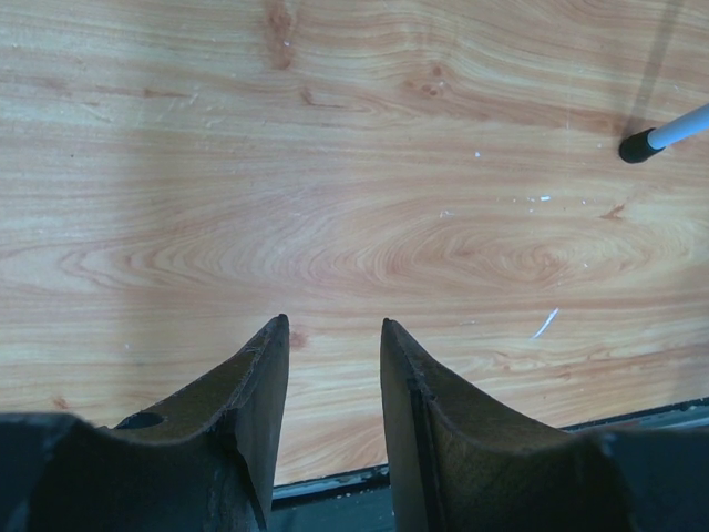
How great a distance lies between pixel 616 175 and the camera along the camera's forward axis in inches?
14.08

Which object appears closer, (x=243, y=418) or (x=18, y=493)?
(x=18, y=493)

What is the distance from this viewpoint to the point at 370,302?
0.31 meters

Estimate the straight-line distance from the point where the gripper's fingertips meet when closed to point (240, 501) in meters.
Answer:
0.08

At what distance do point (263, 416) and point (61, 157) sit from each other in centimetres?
18.3

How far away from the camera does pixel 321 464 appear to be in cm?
34.1

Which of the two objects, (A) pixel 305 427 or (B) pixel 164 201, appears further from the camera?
(A) pixel 305 427

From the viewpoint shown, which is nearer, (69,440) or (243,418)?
(69,440)

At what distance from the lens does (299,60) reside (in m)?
0.24

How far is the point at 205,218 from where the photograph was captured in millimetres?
246

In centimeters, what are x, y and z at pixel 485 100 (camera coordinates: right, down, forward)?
(7.8, -9.9, 29.0)

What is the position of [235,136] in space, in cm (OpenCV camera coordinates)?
(-6.0, -6.5, 23.8)

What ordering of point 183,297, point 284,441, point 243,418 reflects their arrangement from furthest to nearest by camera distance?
point 284,441, point 183,297, point 243,418

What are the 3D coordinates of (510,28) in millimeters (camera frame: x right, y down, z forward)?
(90, -137, 279)

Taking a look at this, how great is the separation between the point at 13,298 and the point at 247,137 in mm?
137

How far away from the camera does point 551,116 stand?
31.4cm

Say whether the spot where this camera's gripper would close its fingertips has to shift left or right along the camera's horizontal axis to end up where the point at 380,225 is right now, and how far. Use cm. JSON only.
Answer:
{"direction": "right", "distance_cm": 2.2}

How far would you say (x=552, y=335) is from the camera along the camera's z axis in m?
0.39

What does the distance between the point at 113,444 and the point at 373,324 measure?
0.922ft

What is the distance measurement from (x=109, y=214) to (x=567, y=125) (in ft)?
0.94

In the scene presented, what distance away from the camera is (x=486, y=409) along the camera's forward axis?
0.265 feet

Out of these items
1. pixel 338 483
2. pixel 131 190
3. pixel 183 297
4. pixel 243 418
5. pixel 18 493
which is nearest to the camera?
pixel 18 493

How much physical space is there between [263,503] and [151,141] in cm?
18.5

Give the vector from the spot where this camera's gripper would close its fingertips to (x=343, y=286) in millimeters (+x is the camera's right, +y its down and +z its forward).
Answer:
(0, -6, 147)

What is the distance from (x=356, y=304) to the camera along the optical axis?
0.30 meters

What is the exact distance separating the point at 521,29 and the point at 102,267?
0.27 m

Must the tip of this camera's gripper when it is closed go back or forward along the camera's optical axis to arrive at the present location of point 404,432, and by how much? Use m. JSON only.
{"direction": "back", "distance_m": 0.054}
